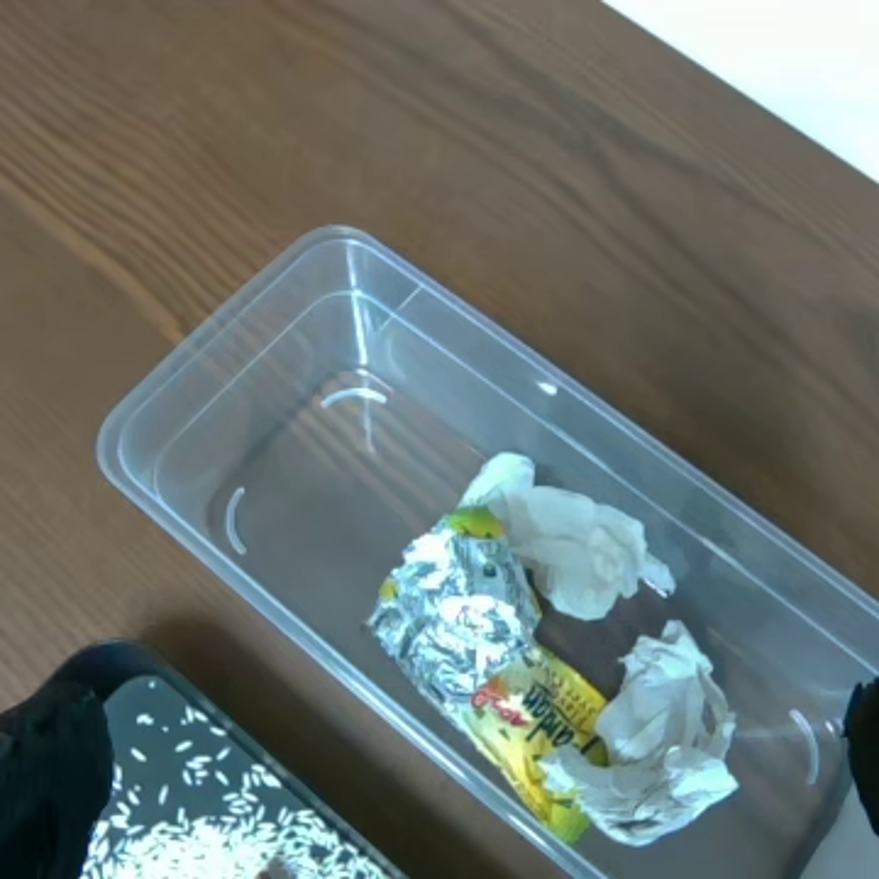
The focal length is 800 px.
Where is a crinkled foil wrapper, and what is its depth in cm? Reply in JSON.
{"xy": [455, 618], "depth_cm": 31.5}
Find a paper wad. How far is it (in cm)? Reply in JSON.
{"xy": [667, 723], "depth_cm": 31.7}
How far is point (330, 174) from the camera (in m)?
0.442
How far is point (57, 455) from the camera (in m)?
0.366
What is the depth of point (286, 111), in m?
0.456
